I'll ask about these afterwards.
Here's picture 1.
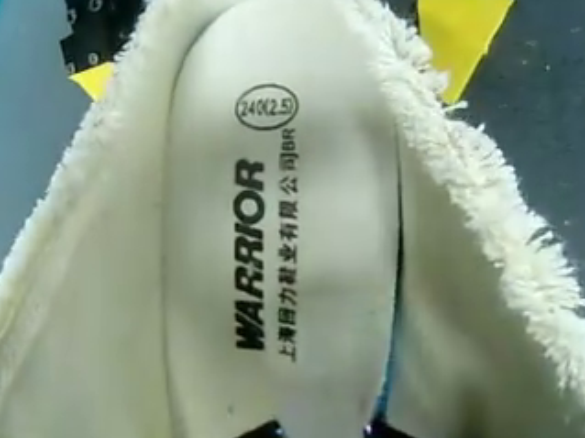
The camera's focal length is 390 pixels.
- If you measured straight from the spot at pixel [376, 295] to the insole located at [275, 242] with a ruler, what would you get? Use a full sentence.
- The spot at pixel [376, 295] and the insole located at [275, 242] sit about 29mm from each other.
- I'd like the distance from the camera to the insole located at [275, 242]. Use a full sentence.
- Relative to the camera, the insole located at [275, 242] sits at a depth of 99mm.
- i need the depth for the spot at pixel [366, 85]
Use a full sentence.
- Seen from the camera, the spot at pixel [366, 85] lies at a depth of 89mm.
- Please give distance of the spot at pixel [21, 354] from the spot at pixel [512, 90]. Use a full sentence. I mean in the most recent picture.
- Measured point to point, the spot at pixel [21, 354] and the spot at pixel [512, 90] are 138mm apart.
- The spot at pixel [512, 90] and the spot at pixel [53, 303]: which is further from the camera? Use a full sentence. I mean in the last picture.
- Depth comparison of the spot at pixel [512, 90] and the spot at pixel [53, 303]: the farther is the spot at pixel [512, 90].
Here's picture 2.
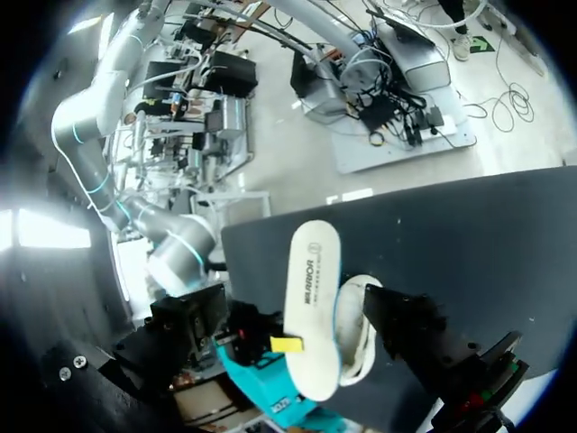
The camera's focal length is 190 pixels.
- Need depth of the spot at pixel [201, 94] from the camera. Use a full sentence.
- Looking through the camera, the spot at pixel [201, 94] is about 2021mm away.
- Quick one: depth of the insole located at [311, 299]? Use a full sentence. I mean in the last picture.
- The image puts the insole located at [311, 299] at a depth of 202mm.
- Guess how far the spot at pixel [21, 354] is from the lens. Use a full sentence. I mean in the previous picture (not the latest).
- The spot at pixel [21, 354] lies at roughly 56mm from the camera.
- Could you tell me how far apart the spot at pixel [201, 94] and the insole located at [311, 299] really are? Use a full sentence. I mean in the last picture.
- The Euclidean distance from the spot at pixel [201, 94] to the insole located at [311, 299] measures 2937mm.
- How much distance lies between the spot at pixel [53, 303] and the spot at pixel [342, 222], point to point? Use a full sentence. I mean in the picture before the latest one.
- As the crow flies, the spot at pixel [53, 303] to the spot at pixel [342, 222] is 68mm.
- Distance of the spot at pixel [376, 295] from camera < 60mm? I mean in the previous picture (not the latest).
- no
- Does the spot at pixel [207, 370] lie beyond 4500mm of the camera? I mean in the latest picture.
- no
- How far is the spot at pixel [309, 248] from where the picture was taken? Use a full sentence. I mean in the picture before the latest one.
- The depth of the spot at pixel [309, 248] is 97mm.
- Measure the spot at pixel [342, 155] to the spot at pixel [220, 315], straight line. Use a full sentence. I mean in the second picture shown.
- The estimated distance from the spot at pixel [220, 315] to the spot at pixel [342, 155] is 1092mm.
